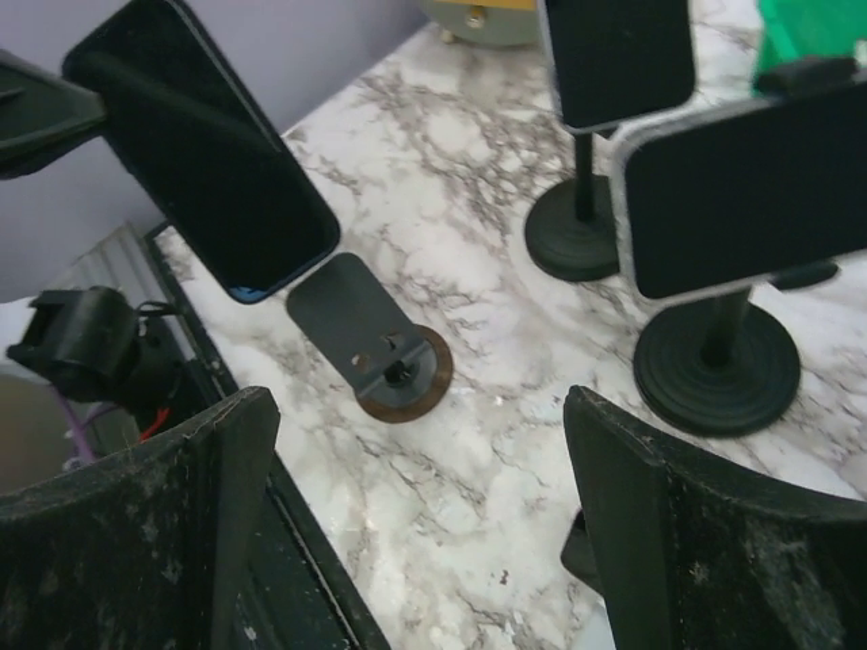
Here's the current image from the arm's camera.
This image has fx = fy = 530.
(1) Is more or less of the low round stand located at <718, 362> found on the photo's right half than on its left half?
Solution: more
(2) If you swept your gaze across the photo from one side edge to the other, which edge, left or right, should you start from to reach the phone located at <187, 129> as late as possible?
Solution: right
(3) To place a caption next to the phone inside the gap between the phone and the gripper, should it sit to the right or left of the phone?
Solution: right
(4) Suppose you stand behind the camera facing the same way. Which shoulder, right or left, is the low round stand located at <718, 362> farther from?
Solution: left
